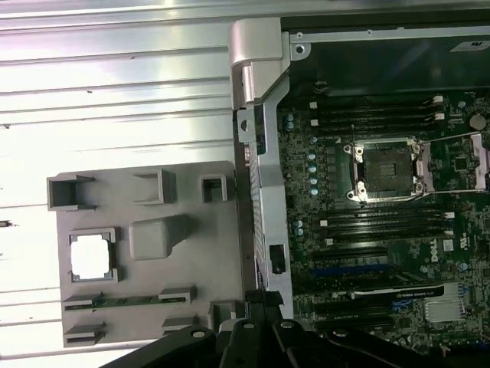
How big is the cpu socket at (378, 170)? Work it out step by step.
True size ≈ 8.0 cm
Opposite edges: (351, 172), (416, 168)
Apparent size = √((416 - 351)² + (172 - 168)²) = 65 px
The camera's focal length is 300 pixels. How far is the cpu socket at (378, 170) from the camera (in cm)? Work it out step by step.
Depth = focal length · true size / apparent size = 300 · 8.0 / 65 = 36.9 cm
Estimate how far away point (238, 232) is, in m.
0.369
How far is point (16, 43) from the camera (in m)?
0.376
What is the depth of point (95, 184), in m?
0.367
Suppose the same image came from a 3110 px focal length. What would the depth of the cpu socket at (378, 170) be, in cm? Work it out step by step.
Depth = focal length · true size / apparent size = 3110 · 8.0 / 65 = 382.8 cm
